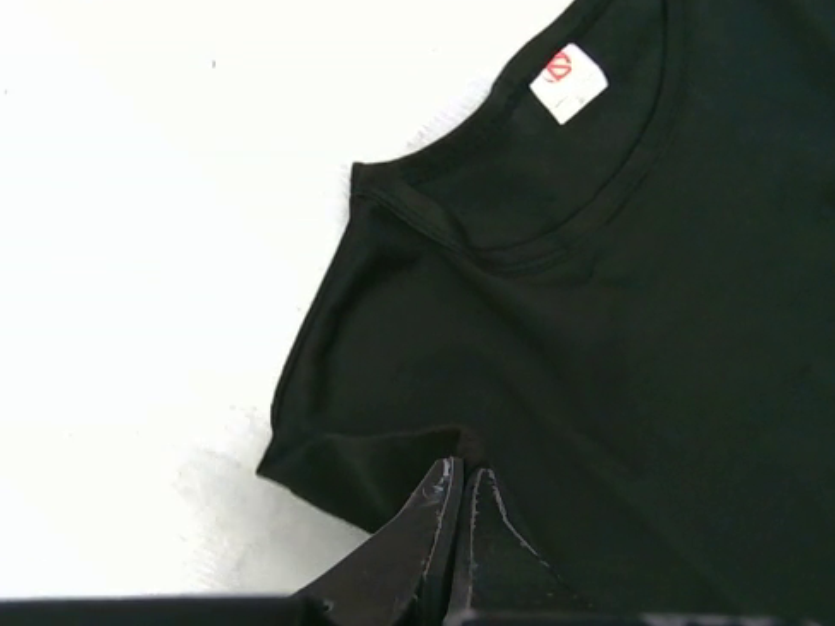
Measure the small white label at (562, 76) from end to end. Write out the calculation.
Actual size: about 2.4 cm
Opposite edges: (549, 62), (586, 104)
Apparent size = sqrt((586 - 549)^2 + (104 - 62)^2) = 56 px
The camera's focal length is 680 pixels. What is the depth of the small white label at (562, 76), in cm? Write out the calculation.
Depth = focal length * actual size / apparent size = 680 * 2.4 / 56 = 29.1 cm
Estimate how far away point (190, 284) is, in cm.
25.8
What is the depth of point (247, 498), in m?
0.26
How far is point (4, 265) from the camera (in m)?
0.24
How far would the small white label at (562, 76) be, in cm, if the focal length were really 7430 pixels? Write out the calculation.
Depth = focal length * actual size / apparent size = 7430 * 2.4 / 56 = 318.4 cm
